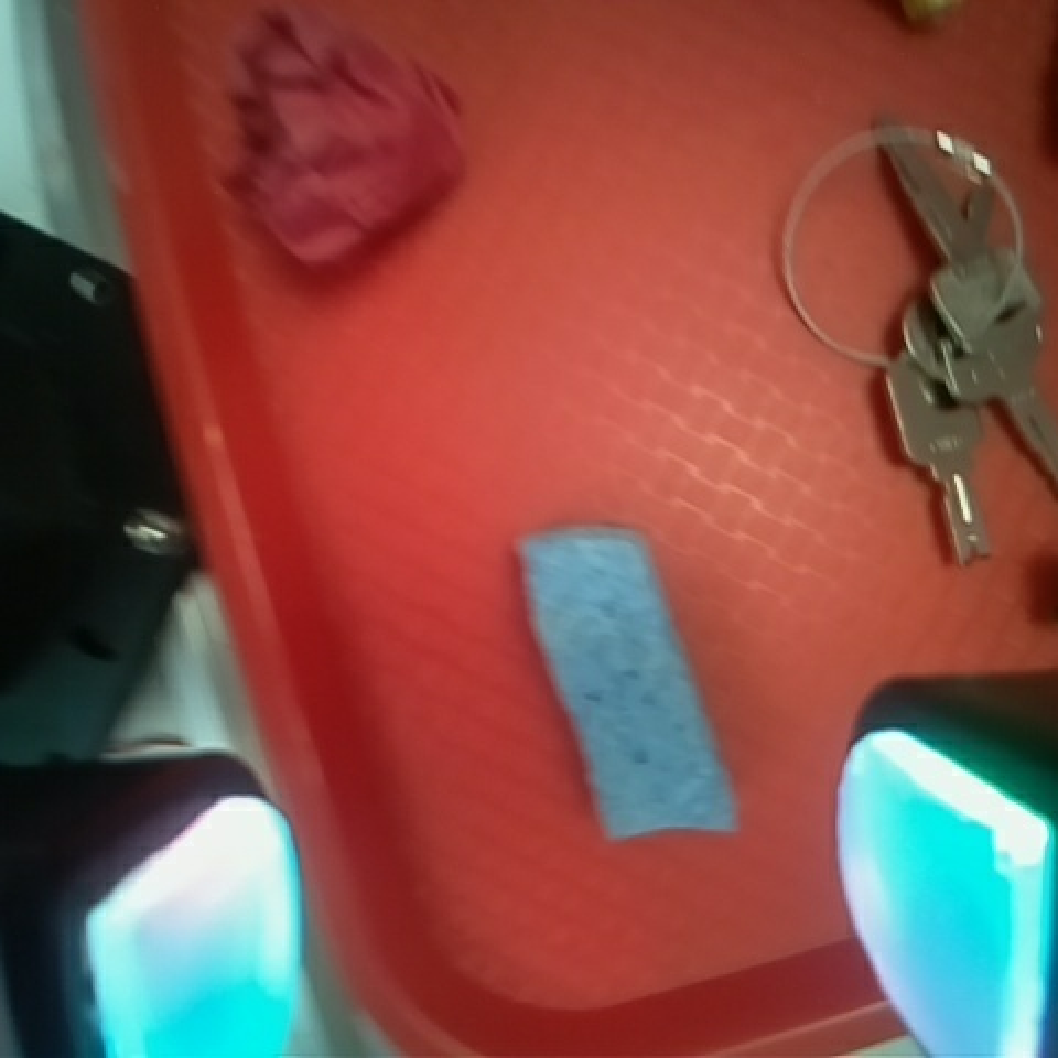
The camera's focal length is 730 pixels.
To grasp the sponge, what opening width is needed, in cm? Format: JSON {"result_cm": 2.7}
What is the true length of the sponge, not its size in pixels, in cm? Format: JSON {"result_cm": 6.7}
